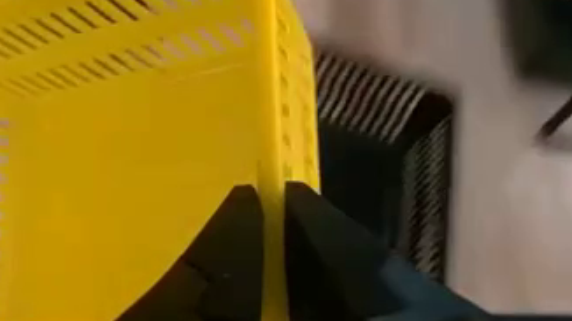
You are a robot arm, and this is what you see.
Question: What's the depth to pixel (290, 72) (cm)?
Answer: About 12.6cm from the camera.

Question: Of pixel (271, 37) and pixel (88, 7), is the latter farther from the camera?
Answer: yes

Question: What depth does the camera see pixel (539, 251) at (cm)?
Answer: It's roughly 38.6cm from the lens.

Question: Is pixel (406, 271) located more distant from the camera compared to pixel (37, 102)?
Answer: no

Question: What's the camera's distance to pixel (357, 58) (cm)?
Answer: Somewhere near 35.9cm.

